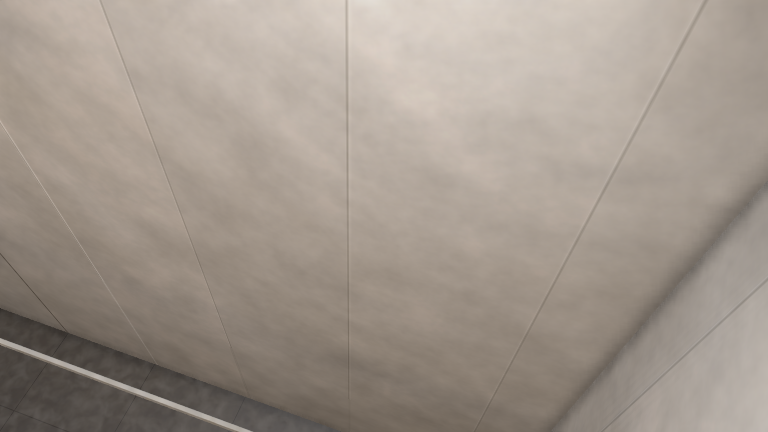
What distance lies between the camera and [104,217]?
139.3 cm

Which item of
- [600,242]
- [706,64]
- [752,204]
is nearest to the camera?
[706,64]

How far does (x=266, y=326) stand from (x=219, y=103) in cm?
78.1

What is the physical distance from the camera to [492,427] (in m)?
1.612

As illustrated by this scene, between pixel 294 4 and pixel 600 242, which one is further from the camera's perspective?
pixel 600 242

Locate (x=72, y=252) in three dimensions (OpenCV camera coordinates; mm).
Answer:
(-809, 95, 1623)

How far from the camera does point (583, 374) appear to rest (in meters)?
1.231

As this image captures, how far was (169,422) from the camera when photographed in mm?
2084

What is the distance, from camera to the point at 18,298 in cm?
211.9

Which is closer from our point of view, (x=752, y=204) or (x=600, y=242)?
(x=752, y=204)

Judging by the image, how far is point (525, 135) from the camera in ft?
2.598

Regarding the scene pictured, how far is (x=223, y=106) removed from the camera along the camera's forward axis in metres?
0.947

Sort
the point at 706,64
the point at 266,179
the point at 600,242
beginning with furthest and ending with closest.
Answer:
the point at 266,179
the point at 600,242
the point at 706,64

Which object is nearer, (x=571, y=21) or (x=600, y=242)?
(x=571, y=21)

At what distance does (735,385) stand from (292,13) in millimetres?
648

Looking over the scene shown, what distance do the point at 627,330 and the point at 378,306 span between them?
1.589ft

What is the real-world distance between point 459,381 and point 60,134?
99.1cm

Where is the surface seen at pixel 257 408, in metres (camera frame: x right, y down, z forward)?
(-0.430, 0.655, 2.124)

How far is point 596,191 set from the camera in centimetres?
82.8

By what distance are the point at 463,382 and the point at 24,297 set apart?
60.18 inches

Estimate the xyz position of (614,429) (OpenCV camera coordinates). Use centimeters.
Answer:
(37.4, 34.7, 101.4)

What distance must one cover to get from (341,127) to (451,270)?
1.142 feet

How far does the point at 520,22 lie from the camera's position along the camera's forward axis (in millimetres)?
669
